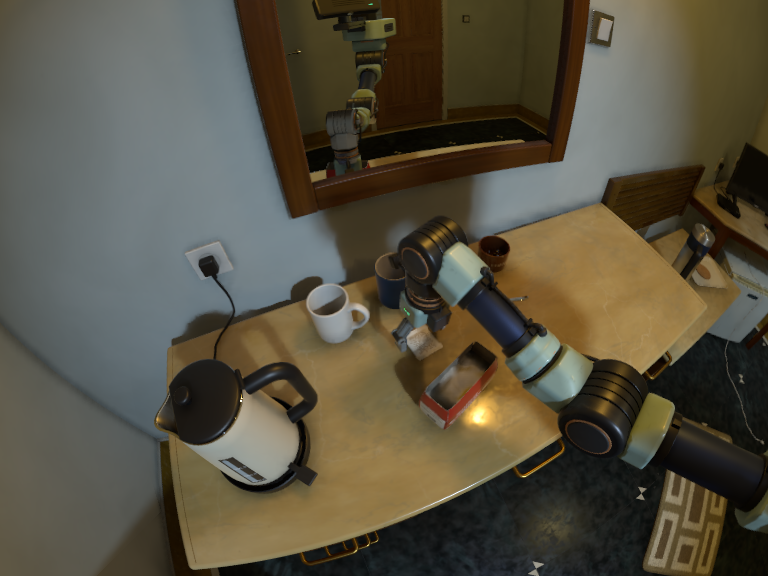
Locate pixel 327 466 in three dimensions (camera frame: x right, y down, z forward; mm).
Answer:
(-94, 297, 489)

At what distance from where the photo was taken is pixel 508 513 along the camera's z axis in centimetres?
99.2

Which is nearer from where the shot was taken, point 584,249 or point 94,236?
point 94,236

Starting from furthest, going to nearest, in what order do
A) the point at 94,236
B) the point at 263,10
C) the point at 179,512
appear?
the point at 94,236
the point at 179,512
the point at 263,10

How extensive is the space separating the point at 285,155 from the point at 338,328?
0.328m

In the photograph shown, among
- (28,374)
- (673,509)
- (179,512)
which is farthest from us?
(673,509)

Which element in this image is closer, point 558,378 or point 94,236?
point 558,378

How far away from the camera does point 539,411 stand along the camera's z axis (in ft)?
1.705

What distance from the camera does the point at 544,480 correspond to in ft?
3.462

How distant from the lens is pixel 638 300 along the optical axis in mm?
653

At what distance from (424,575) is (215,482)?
91.6 cm

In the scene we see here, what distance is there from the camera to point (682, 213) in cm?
120.9

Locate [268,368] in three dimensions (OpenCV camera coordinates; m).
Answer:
(-0.145, 0.101, 0.389)

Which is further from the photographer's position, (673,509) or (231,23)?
(673,509)

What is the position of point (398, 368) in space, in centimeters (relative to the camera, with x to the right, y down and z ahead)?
(2.7, 15.1, 60.5)

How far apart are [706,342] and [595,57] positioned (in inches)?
74.03

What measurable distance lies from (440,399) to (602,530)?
3.815 ft

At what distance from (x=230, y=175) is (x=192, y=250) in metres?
0.185

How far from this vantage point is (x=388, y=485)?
18.23 inches

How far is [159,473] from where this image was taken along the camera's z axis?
1.005m

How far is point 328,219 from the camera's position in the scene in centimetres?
67.4

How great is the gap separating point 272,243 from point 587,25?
0.848 m

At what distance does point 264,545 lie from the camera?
15.53 inches
